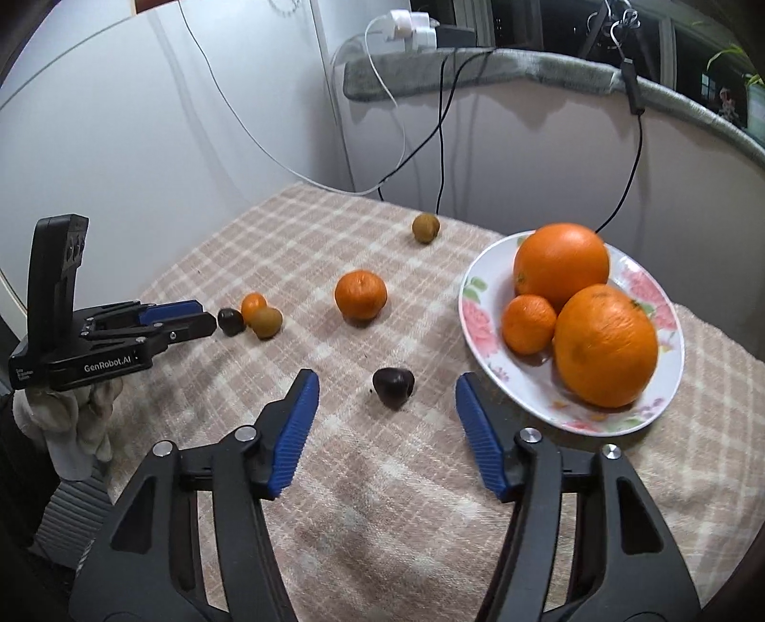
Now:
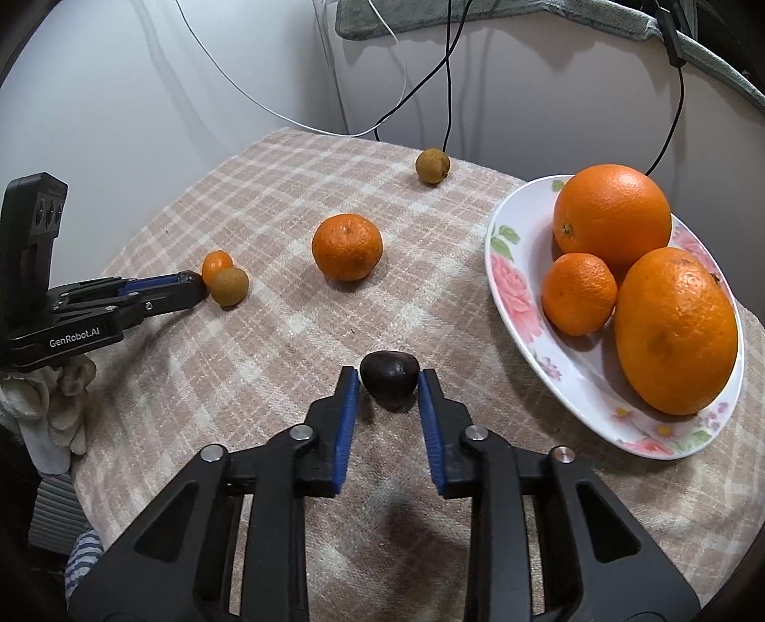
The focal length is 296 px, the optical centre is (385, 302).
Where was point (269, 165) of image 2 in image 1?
[288, 219]
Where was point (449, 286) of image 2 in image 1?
[436, 323]
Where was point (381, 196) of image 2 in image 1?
[385, 253]
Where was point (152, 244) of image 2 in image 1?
[185, 281]
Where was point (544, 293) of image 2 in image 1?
[502, 324]
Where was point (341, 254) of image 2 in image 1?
[357, 300]
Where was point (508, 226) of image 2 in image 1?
[479, 277]
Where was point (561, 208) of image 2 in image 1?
[517, 262]
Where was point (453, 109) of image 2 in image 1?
[446, 168]
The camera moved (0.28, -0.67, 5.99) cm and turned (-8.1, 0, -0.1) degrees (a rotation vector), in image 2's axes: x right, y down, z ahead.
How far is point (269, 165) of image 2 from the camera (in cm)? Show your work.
Same point in image 1: (288, 219)
Lens distortion: too large to triangulate
Estimated depth ≈ 29.3 cm
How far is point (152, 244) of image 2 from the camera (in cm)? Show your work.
Same point in image 1: (185, 281)
Lens distortion: too large to triangulate
Estimated depth ≈ 24.5 cm
